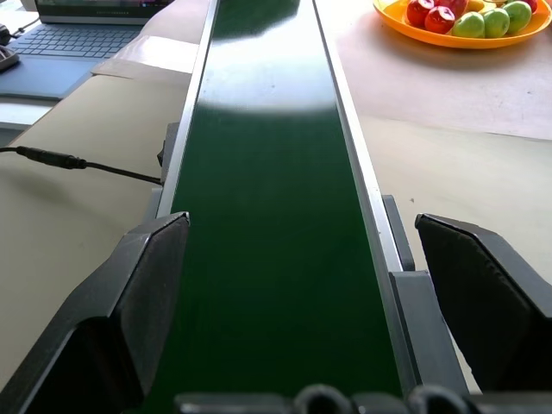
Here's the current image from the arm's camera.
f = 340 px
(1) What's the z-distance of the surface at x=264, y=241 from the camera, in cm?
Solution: 12.6 cm
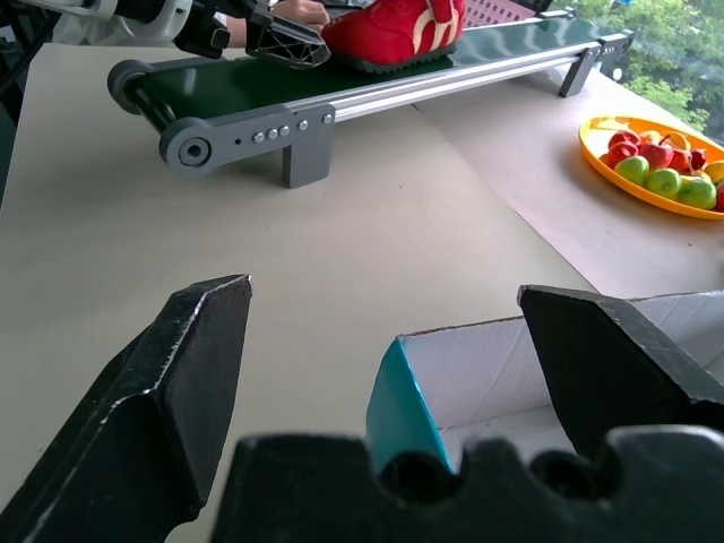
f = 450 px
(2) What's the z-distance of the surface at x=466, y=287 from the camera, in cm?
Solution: 30.8 cm
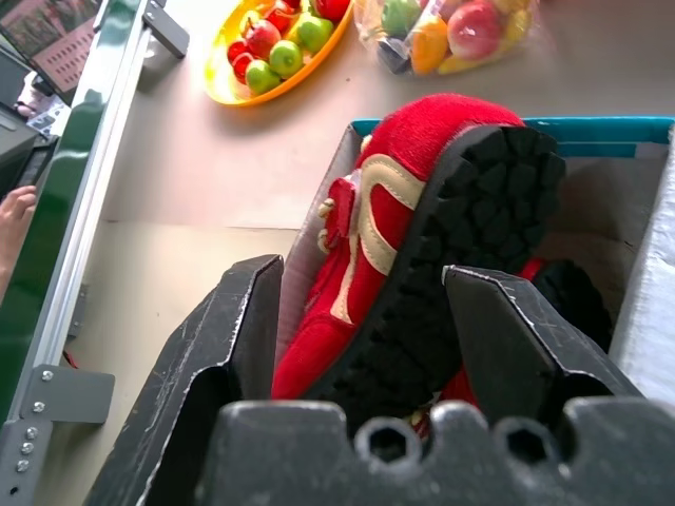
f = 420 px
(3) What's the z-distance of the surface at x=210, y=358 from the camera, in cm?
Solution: 6.1 cm
